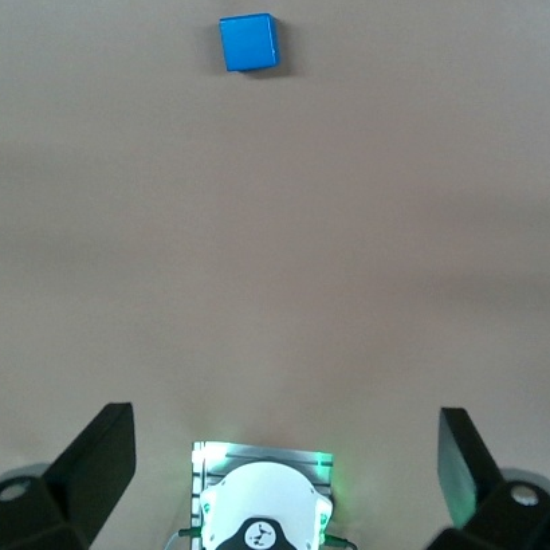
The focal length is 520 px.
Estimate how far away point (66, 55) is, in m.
0.555
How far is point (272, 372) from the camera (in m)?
0.682
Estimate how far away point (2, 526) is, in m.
0.096
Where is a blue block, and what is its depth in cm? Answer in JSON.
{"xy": [250, 40], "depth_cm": 50.9}
